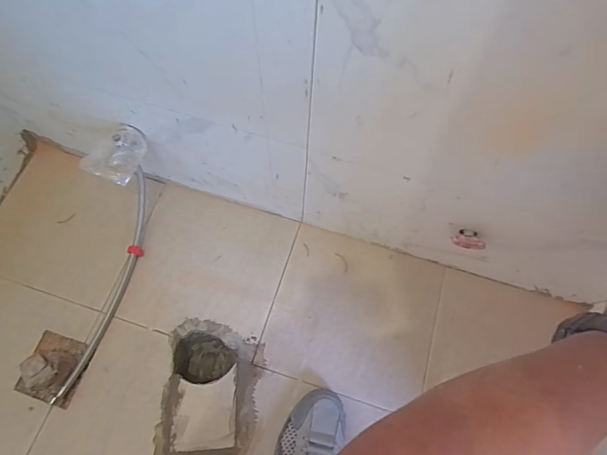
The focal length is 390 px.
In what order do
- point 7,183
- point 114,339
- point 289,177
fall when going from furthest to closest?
point 7,183 > point 114,339 > point 289,177

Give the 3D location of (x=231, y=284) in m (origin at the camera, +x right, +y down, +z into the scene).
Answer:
(-0.138, 0.109, 0.745)

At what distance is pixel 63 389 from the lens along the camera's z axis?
668 mm

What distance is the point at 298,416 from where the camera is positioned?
0.639 metres

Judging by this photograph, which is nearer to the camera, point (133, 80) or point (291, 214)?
point (133, 80)

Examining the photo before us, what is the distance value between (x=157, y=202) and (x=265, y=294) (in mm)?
290

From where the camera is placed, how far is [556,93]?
344 millimetres

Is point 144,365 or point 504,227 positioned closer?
point 504,227

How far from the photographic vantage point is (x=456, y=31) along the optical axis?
315 millimetres

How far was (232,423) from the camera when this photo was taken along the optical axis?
665mm

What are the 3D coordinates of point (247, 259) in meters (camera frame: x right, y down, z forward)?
(-0.109, 0.062, 0.762)

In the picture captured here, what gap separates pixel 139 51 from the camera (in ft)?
1.485

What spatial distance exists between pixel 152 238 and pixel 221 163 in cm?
23.2

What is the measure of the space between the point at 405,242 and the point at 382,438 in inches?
21.43

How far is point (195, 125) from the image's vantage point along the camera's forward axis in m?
0.564

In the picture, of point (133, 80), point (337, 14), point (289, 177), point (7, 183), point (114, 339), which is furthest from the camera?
point (7, 183)

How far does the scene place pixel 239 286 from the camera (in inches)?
29.29

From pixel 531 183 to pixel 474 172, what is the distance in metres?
0.063

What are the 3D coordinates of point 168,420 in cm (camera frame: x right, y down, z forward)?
(-23.0, 32.9, 66.2)

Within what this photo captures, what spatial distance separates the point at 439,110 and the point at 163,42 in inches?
12.23

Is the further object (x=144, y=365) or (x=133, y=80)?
(x=144, y=365)

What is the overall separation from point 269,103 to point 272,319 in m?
0.412

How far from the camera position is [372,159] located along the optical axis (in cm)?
51.5
